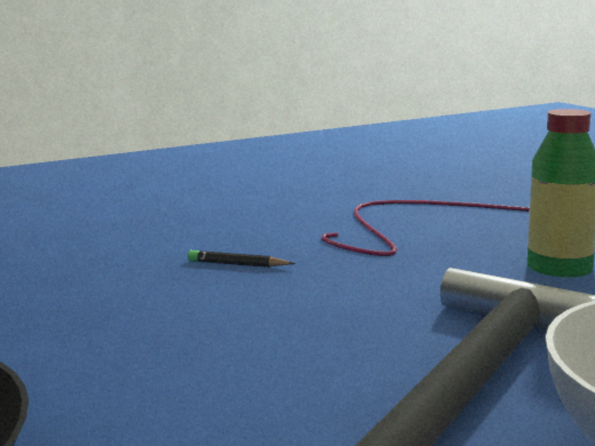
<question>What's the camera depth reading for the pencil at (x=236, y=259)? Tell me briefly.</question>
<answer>The depth at the pencil at (x=236, y=259) is 631 mm.</answer>
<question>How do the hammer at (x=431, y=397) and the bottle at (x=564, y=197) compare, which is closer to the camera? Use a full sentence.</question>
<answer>Looking at the hammer at (x=431, y=397) and the bottle at (x=564, y=197), what sits nearer the lens is the hammer.</answer>
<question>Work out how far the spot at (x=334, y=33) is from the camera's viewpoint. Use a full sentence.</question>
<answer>The z-distance from the camera to the spot at (x=334, y=33) is 2899 mm.</answer>
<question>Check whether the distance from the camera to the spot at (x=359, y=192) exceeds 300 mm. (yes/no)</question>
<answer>Yes</answer>
